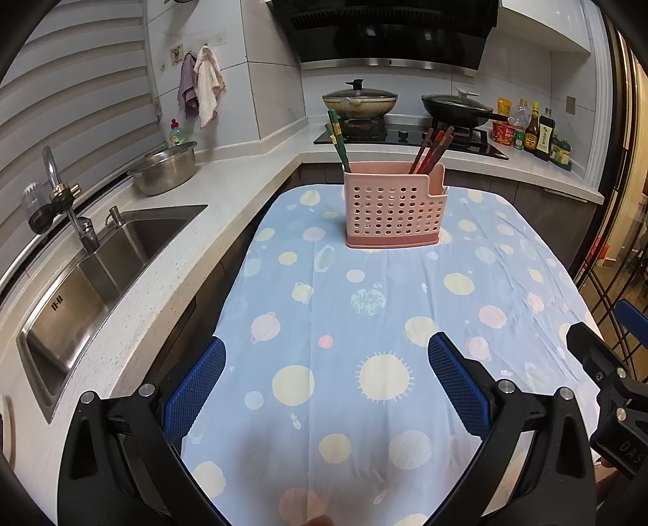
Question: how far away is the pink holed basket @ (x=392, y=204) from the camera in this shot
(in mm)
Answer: 398

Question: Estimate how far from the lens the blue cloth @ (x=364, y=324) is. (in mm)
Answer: 328

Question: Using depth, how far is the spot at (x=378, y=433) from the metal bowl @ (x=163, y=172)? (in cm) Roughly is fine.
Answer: 84

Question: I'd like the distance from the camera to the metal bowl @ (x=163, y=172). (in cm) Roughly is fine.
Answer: 63

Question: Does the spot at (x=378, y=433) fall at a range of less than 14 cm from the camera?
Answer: No

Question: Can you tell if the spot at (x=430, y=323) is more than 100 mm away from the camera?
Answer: Yes

